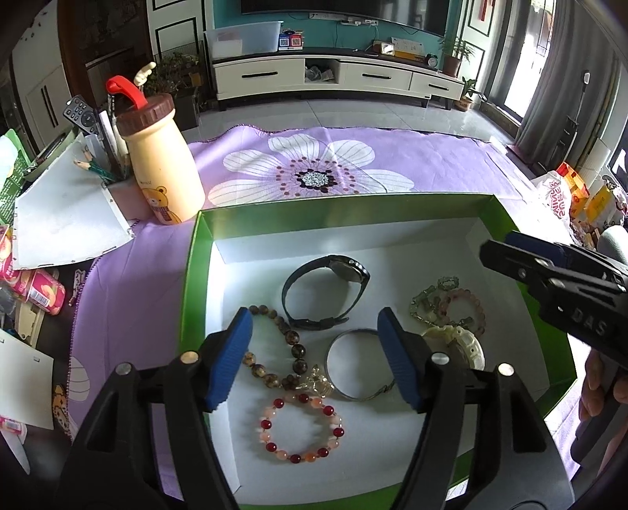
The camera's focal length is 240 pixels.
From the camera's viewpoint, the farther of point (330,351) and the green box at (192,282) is point (330,351).
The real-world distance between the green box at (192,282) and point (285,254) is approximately ten centimetres.
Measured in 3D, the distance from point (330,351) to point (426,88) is two hundred fourteen centimetres.
